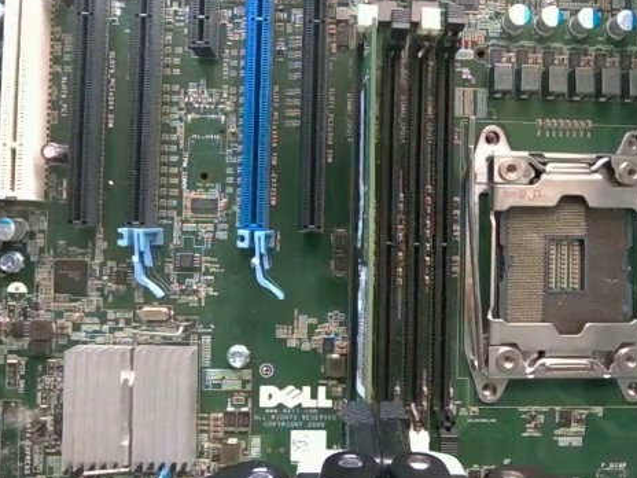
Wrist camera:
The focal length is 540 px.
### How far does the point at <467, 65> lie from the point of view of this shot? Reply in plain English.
Somewhere near 20.1cm.

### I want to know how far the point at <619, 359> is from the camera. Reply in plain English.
Approximately 19.7cm.

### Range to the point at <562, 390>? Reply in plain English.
20.2cm, roughly.

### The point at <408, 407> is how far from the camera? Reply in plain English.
I'd say 19.7cm.

